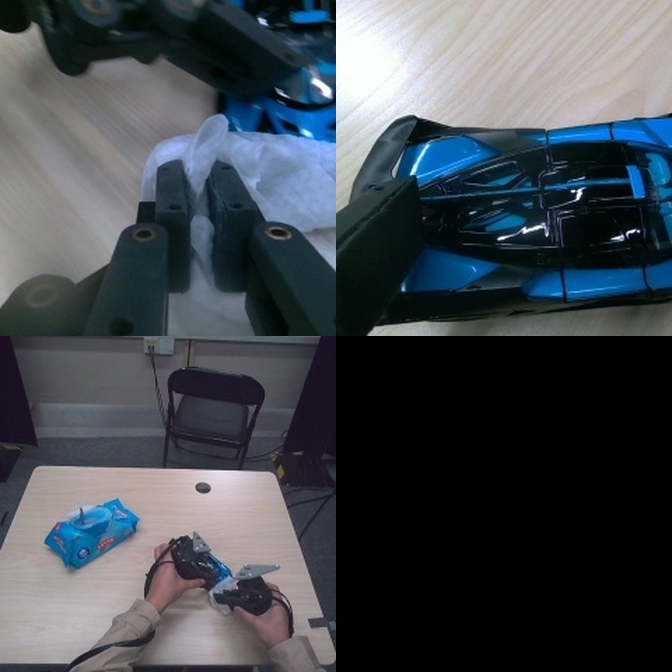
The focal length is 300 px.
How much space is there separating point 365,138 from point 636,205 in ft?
0.426

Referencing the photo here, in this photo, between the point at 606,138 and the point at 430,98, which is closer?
the point at 606,138

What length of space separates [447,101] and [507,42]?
0.054 meters

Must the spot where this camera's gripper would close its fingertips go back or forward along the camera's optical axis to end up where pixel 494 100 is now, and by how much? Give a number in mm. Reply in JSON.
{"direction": "forward", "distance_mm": 48}

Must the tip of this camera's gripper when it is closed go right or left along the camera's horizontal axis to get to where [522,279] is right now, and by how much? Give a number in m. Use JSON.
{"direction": "left", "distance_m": 0.017}

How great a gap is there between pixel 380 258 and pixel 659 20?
0.656ft

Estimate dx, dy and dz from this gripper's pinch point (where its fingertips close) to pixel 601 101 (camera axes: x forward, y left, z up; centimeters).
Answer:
(4.0, -2.8, 4.2)

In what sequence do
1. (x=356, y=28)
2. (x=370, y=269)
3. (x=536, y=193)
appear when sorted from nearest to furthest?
1. (x=370, y=269)
2. (x=536, y=193)
3. (x=356, y=28)

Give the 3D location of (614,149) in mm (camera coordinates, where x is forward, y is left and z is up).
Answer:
(93, -35, 6)

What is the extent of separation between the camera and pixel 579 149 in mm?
94

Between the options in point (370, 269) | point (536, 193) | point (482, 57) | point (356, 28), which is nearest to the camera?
point (370, 269)

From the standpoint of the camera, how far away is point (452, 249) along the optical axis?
0.283ft

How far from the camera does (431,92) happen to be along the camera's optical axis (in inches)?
6.56

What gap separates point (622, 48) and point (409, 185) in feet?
0.485

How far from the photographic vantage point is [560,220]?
84mm

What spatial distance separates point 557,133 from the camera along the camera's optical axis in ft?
0.326

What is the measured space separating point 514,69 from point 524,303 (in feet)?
0.418

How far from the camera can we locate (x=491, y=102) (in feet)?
0.522

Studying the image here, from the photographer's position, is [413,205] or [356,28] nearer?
[413,205]

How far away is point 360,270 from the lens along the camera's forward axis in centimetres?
6.5

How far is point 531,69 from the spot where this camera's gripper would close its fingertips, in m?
0.084

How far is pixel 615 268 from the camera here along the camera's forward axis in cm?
7.9

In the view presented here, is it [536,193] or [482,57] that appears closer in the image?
[536,193]

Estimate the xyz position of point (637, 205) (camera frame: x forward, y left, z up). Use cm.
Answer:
(8.2, -3.8, -1.1)

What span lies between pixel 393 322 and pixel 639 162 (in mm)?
82

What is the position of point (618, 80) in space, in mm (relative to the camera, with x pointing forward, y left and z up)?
(158, -62, 47)

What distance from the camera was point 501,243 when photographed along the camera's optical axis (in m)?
0.085
